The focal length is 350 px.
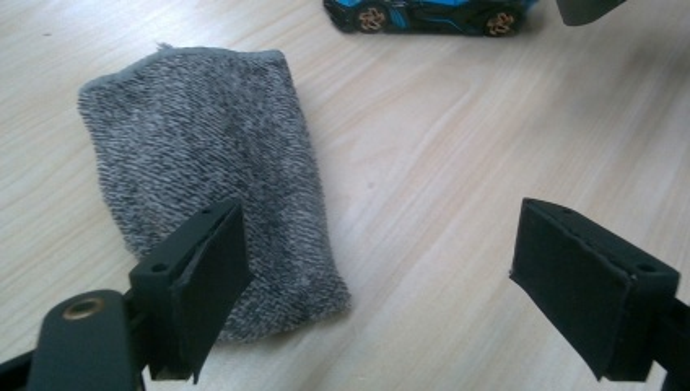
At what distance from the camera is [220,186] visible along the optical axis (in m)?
0.14

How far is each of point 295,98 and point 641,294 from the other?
15.6 centimetres

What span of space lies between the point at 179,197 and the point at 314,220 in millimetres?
54

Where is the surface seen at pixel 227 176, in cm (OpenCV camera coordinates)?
(-4.8, -0.8, 14.3)

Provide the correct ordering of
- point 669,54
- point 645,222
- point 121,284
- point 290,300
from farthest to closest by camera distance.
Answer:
point 669,54 > point 645,222 > point 121,284 > point 290,300

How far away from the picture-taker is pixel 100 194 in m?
0.18

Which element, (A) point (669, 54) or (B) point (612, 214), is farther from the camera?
(A) point (669, 54)

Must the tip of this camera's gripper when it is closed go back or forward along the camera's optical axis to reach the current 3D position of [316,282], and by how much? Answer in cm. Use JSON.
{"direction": "forward", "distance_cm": 3.4}

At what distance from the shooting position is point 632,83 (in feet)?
0.77

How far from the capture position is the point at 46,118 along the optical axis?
203mm

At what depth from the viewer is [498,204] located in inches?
7.40

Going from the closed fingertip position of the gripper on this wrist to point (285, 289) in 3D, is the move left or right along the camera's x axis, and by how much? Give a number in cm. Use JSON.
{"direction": "left", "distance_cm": 3.4}

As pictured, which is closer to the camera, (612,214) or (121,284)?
(121,284)

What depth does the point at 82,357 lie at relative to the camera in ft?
0.17

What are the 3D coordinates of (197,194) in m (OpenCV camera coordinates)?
(-0.056, 0.000, 0.133)

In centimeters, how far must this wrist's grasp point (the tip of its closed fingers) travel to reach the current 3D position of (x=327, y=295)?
5.0

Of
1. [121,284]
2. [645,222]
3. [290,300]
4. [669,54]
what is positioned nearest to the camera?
[290,300]

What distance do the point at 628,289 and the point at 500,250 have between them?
117mm

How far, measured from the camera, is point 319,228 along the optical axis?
15.2 centimetres

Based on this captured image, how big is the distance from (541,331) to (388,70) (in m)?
0.17

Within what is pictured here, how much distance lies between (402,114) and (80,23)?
0.750 ft

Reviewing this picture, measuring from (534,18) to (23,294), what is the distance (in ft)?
1.15

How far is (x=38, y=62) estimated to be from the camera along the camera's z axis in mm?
222

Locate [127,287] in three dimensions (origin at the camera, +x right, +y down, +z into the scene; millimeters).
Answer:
(-100, 42, 161)

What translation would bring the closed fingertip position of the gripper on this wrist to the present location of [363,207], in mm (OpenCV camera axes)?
(0, -1, 71)

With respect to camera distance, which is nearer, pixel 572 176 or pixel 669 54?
pixel 572 176

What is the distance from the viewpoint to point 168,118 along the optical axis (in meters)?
0.15
